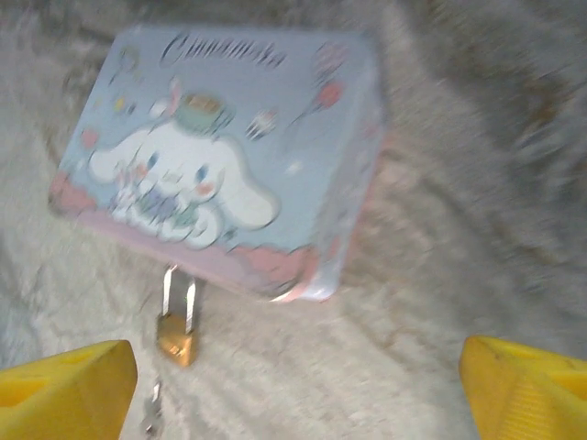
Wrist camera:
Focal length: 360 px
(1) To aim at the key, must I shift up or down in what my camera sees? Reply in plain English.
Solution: The answer is down.
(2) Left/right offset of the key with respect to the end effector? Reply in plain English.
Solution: Looks like 9.7 cm to the left.
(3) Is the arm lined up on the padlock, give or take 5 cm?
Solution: No
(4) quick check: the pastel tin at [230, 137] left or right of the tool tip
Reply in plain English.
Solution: Left, that's it.
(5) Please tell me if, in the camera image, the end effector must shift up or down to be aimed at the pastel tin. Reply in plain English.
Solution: Go up to aim at the pastel tin.
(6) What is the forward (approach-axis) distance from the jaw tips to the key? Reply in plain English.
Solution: 9.0 cm from the fingertips.
